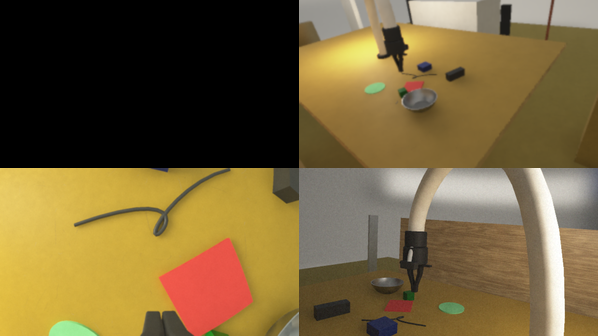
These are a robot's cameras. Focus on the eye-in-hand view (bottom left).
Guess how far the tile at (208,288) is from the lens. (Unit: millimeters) 150 mm.
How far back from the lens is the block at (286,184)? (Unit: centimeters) 12.1 cm.
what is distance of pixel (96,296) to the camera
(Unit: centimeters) 15.8 cm.
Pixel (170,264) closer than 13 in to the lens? Yes.
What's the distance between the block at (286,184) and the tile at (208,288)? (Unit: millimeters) 164 mm.
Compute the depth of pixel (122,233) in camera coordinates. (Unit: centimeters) 15.5 cm.
